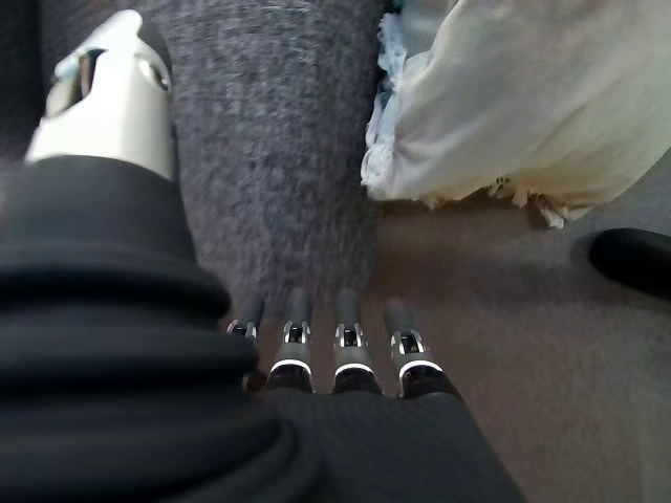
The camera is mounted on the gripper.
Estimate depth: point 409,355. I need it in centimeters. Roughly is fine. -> 11
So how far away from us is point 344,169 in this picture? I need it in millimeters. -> 244
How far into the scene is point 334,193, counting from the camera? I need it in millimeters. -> 245
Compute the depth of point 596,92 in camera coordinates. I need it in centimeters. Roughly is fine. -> 20
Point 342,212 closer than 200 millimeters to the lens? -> No.
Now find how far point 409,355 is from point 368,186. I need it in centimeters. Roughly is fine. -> 14
